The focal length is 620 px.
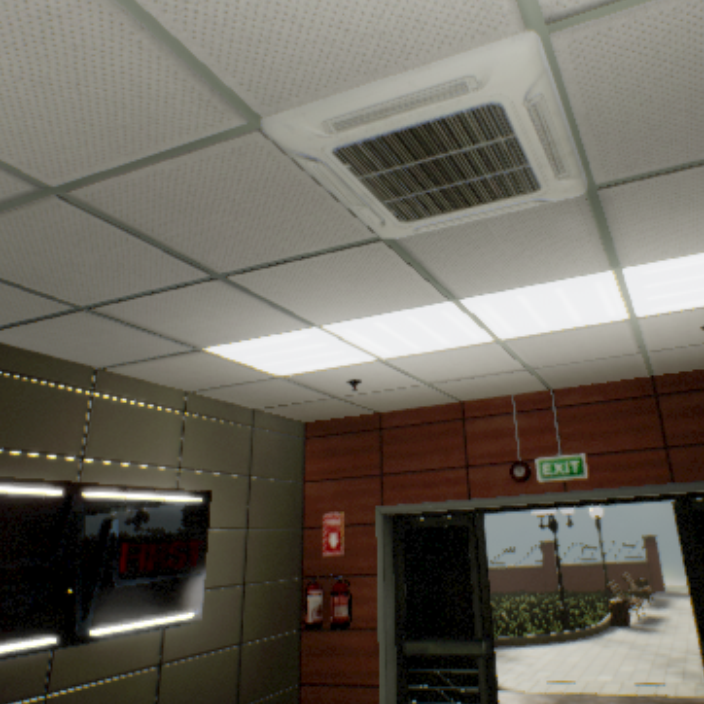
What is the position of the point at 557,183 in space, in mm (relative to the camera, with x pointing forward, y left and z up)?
(2417, -849, 698)

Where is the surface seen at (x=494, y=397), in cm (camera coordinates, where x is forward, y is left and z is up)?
(668, -157, -47)

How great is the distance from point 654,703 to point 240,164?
797 centimetres

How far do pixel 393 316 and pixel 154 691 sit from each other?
3.59m

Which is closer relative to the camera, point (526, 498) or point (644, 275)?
point (644, 275)

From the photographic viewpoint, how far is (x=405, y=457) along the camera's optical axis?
7032 mm

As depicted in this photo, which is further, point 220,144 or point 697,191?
point 697,191

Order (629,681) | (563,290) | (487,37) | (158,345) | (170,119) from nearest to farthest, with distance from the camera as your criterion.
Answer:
1. (487,37)
2. (170,119)
3. (563,290)
4. (158,345)
5. (629,681)

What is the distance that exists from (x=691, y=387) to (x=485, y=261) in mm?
3622

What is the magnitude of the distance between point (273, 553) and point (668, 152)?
5807mm

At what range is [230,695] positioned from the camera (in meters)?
6.14

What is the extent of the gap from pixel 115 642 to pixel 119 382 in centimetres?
193

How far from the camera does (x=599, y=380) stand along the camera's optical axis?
602cm

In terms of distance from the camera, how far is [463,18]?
5.48 ft

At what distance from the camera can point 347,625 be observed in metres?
6.78

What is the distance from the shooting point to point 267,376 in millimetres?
5589

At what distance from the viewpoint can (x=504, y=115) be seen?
2.00m

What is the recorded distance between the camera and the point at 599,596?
79.5ft

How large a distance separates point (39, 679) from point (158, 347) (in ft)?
7.36

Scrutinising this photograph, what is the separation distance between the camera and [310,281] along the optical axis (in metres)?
3.55

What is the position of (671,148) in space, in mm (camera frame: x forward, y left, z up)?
(2254, -1269, 807)

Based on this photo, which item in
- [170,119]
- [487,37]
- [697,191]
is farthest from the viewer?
[697,191]

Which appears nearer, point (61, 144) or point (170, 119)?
point (170, 119)
